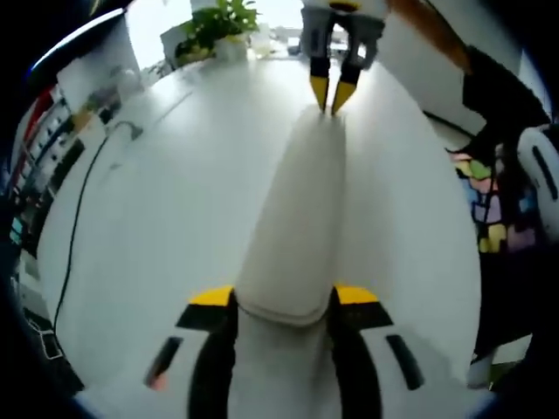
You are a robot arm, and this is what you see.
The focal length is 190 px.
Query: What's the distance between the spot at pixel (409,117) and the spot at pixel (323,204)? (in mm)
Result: 292 mm.
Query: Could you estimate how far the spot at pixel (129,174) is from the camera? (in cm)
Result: 21 cm.
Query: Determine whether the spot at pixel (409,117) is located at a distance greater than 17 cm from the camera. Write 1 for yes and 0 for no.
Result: 1
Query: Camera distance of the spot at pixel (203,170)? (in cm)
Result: 19 cm.
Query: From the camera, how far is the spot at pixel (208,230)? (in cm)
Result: 15 cm.
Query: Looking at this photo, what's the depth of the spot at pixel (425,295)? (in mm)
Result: 104 mm.
